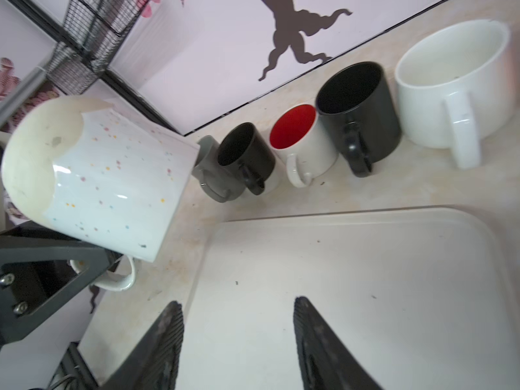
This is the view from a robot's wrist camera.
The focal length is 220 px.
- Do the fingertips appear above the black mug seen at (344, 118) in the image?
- No.
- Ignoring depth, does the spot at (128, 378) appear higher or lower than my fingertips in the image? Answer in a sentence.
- The spot at (128, 378) is lower in the image.
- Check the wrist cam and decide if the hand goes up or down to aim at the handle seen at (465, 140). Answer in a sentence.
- For the fingers to point right at the handle seen at (465, 140), the wrist-cam view says move up.
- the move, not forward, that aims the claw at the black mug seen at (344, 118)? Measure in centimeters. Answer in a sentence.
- Aiming the tool tip at the black mug seen at (344, 118) without moving forward requires 12.8 cm to the right and 3.9 cm up.
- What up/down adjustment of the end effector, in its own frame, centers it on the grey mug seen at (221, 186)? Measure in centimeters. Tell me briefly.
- The gripper should go 10.2 cm down.
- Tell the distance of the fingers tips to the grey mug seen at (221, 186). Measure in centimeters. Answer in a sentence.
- The separation between the fingertips and the grey mug seen at (221, 186) measures 32.8 cm.
